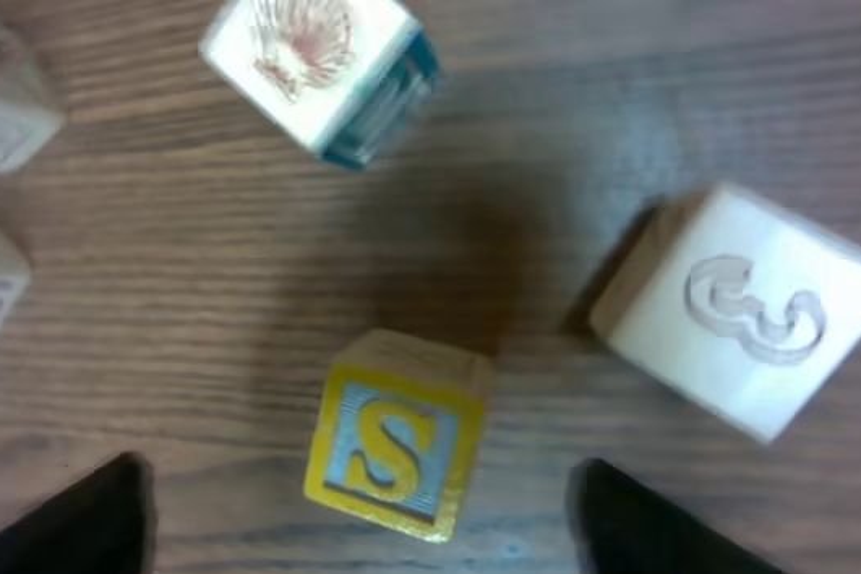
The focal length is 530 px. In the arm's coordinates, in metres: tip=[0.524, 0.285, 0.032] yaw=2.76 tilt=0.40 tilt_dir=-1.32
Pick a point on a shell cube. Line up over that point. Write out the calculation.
Shell cube: at (318, 67)
Where the gripper would land: (379, 471)
Gap right in the picture ≈ -0.013 m
Gap up in the picture ≈ 0.075 m
Picture right, in the arm's axes = (cos(yaw), sin(yaw)) = (cos(2.76), sin(2.76)) = (-0.928, 0.372)
Picture up, in the arm's axes = (-sin(yaw), cos(yaw)) = (-0.372, -0.928)
Move = gap right · picture right + gap up · picture up = -0.013 · (-0.928, 0.372) + 0.075 · (-0.372, -0.928) = (-0.016, -0.074) m
New position = tip + move = (0.524, 0.285) + (-0.016, -0.074) = (0.508, 0.211) m
Length of the move = √((-0.016)² + (-0.074)²) = 0.076 m
Lined up to begin with (within 0.02 m)? 0.076 ≥ 0.02, so no
